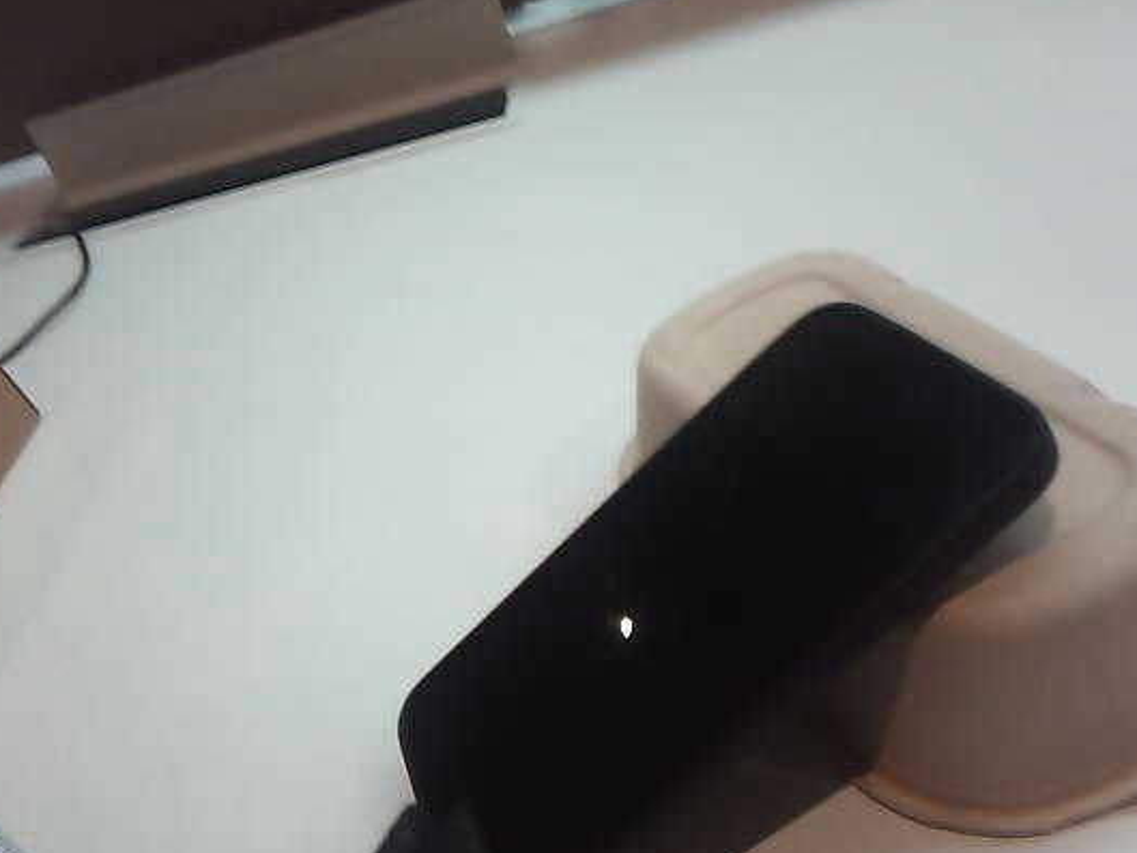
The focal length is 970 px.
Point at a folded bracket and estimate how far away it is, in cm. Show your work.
Pixel: (263, 108)
Edge pixels: (57, 185), (512, 39)
Apparent size = √((512 − 57)² + (185 − 39)²) = 478 px
True size ≈ 37.4 cm
Distance from the camera = focal length × true size / apparent size = 970 × 37.4 / 478 = 75.9 cm
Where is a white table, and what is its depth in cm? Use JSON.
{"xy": [368, 383], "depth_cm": 43.2}
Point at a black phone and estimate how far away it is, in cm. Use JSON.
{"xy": [733, 598], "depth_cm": 21.7}
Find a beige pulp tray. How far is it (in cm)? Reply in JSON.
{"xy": [1058, 688], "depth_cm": 20.5}
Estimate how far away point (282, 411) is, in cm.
43.6
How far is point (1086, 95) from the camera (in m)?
0.433
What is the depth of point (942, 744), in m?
0.217
